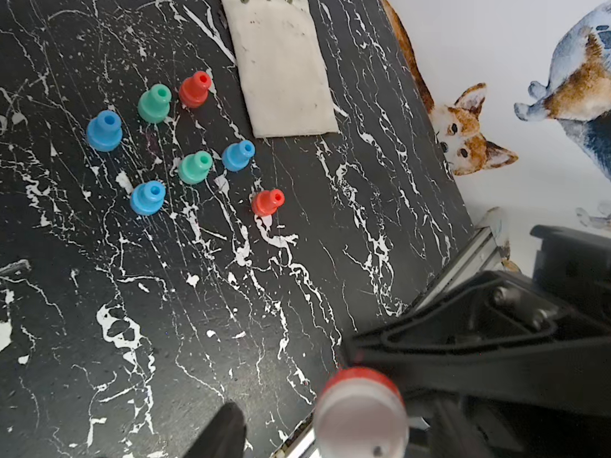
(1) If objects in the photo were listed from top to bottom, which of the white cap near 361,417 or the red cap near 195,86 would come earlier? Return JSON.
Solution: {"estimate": "the red cap"}
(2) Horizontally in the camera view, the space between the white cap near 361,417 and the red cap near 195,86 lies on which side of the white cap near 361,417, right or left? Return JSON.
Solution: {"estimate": "left"}
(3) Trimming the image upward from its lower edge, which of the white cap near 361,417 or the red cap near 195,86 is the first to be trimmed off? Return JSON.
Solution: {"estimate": "the white cap"}
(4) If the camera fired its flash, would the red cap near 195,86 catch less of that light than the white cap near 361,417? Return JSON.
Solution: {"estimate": "yes"}
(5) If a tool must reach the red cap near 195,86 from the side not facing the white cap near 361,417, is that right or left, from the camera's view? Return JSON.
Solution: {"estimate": "left"}
